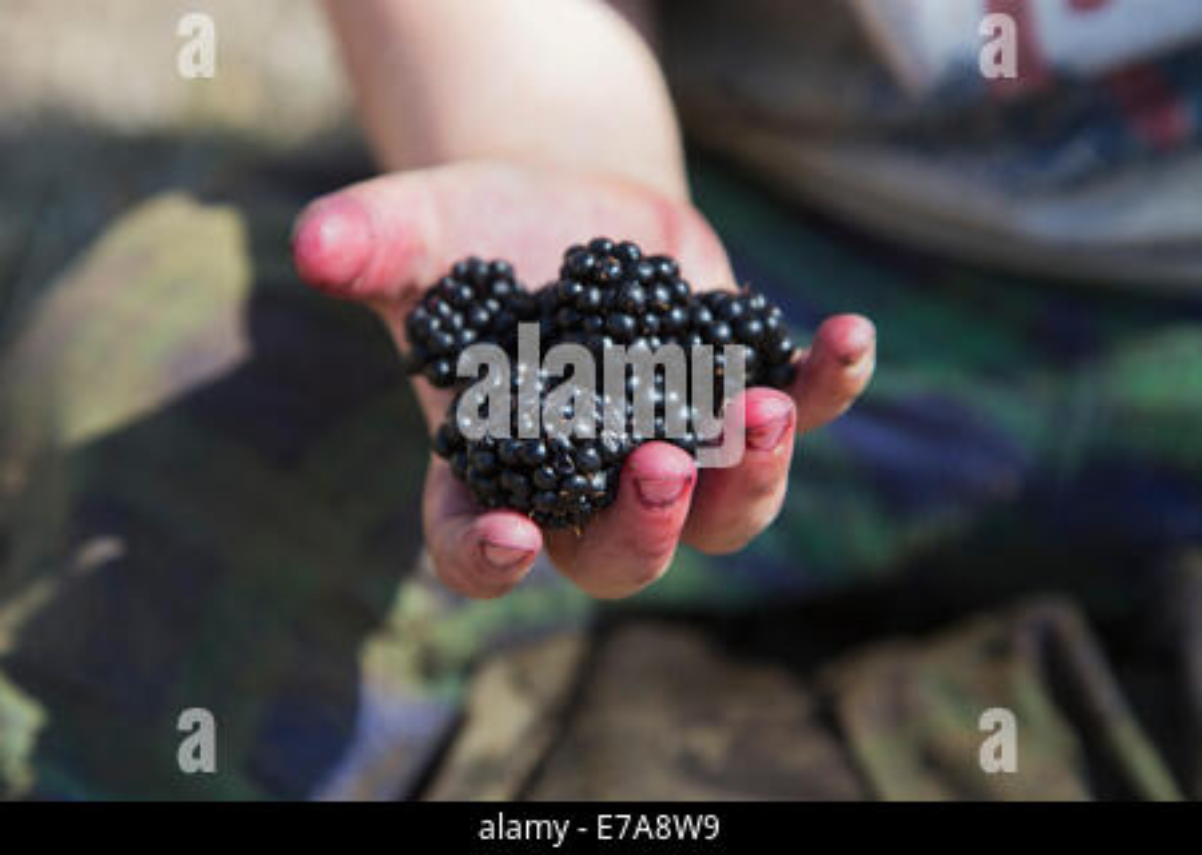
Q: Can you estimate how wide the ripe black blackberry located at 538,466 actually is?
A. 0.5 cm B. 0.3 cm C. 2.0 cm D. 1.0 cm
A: C. 2.0 cm
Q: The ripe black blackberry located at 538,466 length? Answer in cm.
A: 2.9 cm
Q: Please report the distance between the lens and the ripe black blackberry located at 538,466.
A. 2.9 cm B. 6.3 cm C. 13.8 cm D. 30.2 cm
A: D. 30.2 cm
